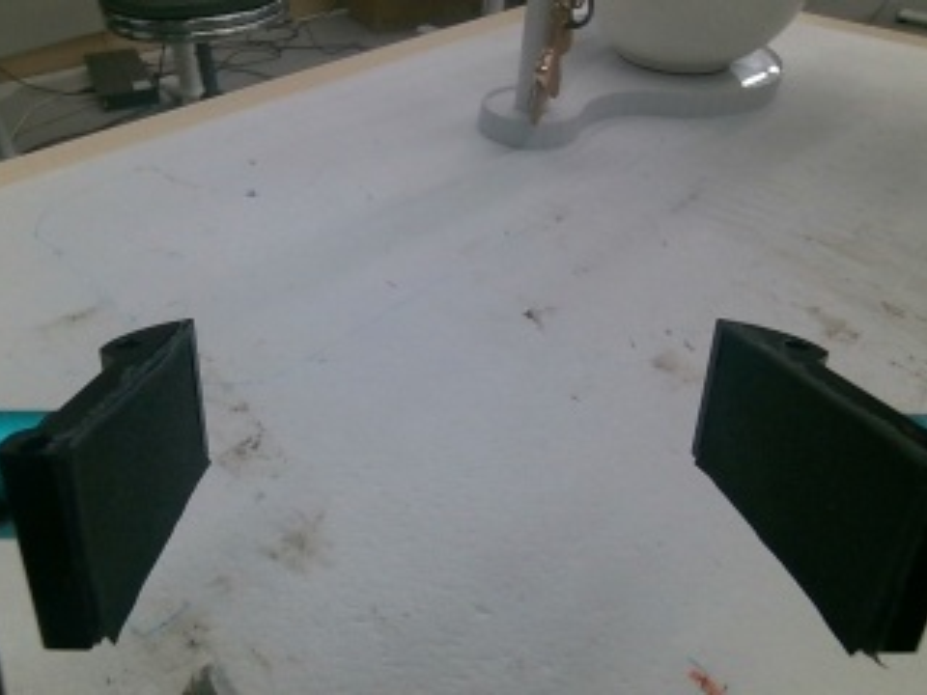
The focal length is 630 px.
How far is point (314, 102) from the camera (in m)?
0.399
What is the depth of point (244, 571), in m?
0.167
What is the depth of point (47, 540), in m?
0.067
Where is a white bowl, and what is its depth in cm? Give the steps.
Pixel: (673, 36)
Endpoints: (606, 36), (774, 36)
Apparent size = 774 - 606 = 168 px
True size ≈ 9.8 cm
Distance = focal length * true size / apparent size = 630 * 9.8 / 168 = 36.8 cm
